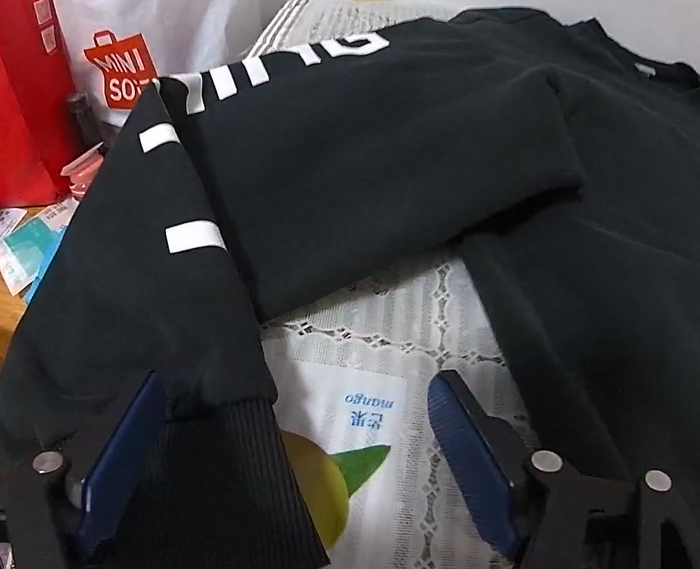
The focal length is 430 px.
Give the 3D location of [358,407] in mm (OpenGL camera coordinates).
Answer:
(3, -40, -137)

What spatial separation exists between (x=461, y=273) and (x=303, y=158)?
0.096 metres

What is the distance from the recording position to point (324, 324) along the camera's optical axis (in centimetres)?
15.4

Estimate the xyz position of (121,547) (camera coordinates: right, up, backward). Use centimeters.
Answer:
(-5.9, -7.3, -8.8)

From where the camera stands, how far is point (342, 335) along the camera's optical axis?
0.152 metres

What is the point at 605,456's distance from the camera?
0.114m

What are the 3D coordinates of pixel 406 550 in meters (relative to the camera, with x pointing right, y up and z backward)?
(0.019, -0.079, -0.110)

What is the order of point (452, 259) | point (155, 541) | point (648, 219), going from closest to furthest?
point (155, 541) < point (452, 259) < point (648, 219)

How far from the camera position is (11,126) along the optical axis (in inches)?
12.37

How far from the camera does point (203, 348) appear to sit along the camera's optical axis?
135 millimetres

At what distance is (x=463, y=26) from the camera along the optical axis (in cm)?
31.4

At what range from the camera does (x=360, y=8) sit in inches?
14.29

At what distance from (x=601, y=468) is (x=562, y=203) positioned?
0.124 m

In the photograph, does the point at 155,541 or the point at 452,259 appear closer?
the point at 155,541

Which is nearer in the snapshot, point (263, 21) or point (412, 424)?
point (412, 424)

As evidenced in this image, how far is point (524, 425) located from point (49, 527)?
14.3 centimetres

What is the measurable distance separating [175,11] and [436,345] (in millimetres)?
382

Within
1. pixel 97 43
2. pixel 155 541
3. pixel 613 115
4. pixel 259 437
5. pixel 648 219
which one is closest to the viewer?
pixel 155 541

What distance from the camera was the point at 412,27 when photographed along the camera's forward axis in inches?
12.43

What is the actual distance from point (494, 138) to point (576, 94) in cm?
11.9

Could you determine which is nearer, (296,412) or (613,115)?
(296,412)

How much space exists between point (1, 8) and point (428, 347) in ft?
1.504

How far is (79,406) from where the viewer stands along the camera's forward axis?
0.119m
